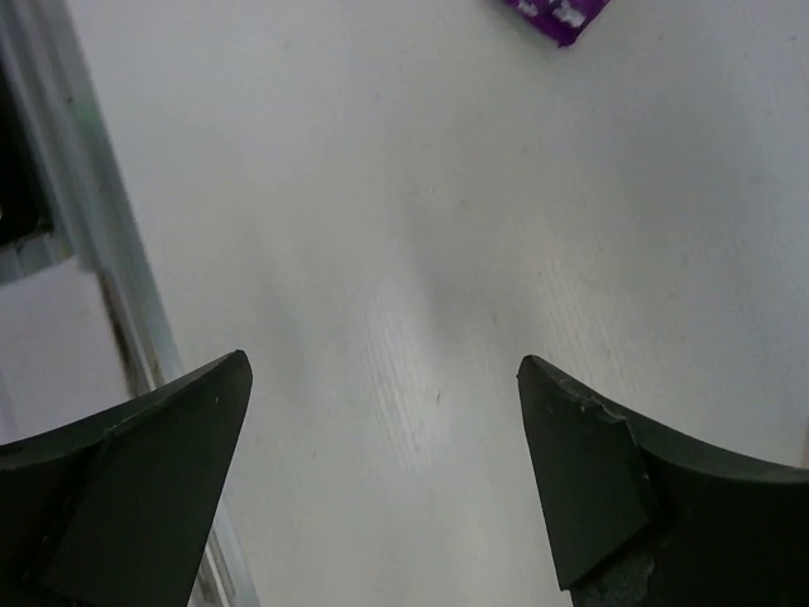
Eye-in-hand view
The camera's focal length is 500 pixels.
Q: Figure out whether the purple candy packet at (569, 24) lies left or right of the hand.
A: Right.
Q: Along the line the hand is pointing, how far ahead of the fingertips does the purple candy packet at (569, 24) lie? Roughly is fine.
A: 7 inches.
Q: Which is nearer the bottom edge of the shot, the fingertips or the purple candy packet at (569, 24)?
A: The fingertips.
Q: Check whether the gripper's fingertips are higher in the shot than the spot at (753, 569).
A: Yes.
